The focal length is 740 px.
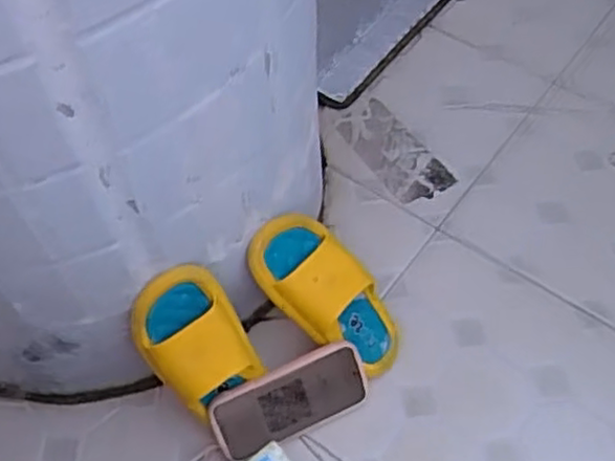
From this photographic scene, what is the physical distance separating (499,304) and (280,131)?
0.347 m

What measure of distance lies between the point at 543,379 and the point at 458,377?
9.3 centimetres

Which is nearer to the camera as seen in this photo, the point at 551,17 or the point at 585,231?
the point at 585,231

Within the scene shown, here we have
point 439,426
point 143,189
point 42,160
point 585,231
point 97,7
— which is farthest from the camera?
point 585,231

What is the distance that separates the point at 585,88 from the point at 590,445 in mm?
536

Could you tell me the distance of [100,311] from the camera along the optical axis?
2.150ft

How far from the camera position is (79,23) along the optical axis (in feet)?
1.431

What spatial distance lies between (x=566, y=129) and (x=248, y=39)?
23.78 inches

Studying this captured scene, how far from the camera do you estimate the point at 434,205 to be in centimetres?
93.8

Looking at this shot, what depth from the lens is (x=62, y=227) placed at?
560 mm

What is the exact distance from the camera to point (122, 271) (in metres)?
0.628

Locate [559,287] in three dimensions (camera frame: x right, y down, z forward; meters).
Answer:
(0.296, 0.067, 0.864)

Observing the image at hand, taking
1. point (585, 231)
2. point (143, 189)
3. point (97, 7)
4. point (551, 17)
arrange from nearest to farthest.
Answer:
point (97, 7) < point (143, 189) < point (585, 231) < point (551, 17)

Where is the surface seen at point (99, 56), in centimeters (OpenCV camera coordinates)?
(-13.0, -10.8, 46.1)

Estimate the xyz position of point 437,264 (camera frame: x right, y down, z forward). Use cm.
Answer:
(15.6, 4.1, 88.4)

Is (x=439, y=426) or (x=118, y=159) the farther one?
(x=439, y=426)

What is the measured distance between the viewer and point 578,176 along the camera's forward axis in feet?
3.158

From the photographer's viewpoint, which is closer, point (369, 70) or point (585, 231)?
point (585, 231)

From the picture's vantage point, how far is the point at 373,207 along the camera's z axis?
37.00 inches

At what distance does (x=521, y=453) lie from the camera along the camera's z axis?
0.761 meters

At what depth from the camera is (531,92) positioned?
1.047 m

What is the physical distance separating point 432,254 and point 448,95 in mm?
274

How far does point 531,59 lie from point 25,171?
2.661 feet
